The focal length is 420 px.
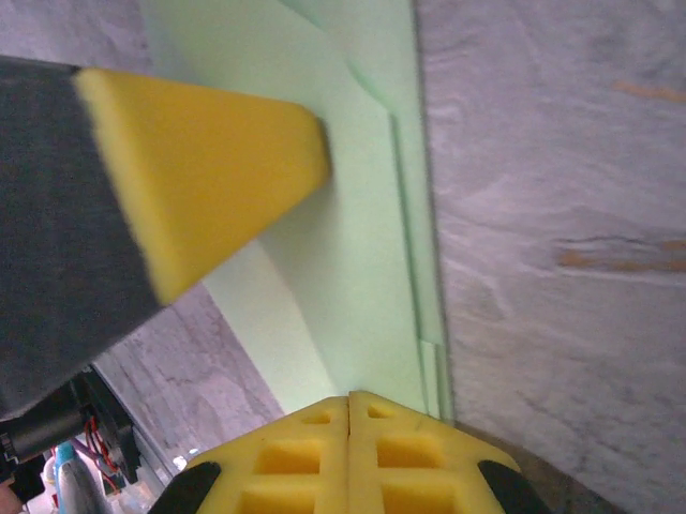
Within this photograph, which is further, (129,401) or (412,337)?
(129,401)

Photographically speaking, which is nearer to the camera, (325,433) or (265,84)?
(325,433)

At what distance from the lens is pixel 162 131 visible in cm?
6.0

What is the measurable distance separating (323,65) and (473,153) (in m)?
0.035

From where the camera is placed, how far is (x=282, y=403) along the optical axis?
5.03 inches

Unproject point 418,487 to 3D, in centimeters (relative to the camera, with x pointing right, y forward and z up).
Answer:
(1.0, 5.8, -3.2)

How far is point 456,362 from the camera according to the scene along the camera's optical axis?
0.251 ft

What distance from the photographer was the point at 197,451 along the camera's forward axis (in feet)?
0.687

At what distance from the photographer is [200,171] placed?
0.064m

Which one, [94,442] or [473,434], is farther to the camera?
[94,442]

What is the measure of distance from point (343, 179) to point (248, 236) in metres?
0.023

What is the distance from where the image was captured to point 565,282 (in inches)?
2.31

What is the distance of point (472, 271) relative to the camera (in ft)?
0.226

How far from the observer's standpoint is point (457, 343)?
2.96 inches

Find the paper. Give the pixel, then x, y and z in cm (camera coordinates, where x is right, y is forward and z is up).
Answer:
(359,236), at (0.3, 8.3, 0.4)

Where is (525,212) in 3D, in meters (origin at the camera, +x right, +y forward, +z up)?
(0.026, 0.060, 0.006)

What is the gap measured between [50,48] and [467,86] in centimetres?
22.1

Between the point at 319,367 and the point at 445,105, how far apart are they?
0.069 meters
